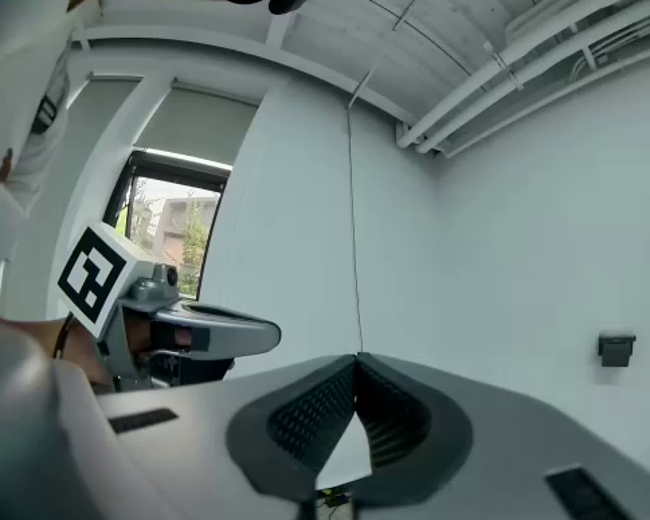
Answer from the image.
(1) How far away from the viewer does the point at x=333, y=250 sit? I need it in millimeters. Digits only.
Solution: 1161
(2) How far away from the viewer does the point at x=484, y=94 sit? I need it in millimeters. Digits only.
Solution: 824
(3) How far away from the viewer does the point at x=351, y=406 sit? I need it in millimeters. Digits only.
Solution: 98
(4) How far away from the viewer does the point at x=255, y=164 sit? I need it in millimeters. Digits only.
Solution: 1081
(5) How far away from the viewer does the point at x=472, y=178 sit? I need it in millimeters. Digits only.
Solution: 1259
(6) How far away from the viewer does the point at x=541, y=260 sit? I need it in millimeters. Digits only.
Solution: 731
